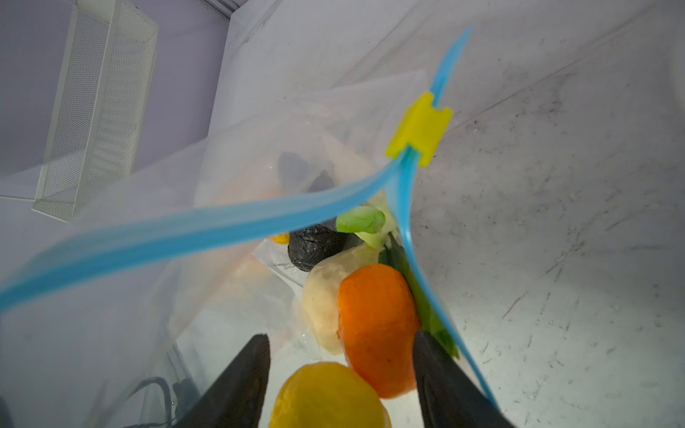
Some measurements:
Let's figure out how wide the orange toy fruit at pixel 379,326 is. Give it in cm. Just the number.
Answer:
3.9
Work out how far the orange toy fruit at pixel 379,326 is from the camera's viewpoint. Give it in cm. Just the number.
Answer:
11.2
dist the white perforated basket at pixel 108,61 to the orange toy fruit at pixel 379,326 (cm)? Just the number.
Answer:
49.2
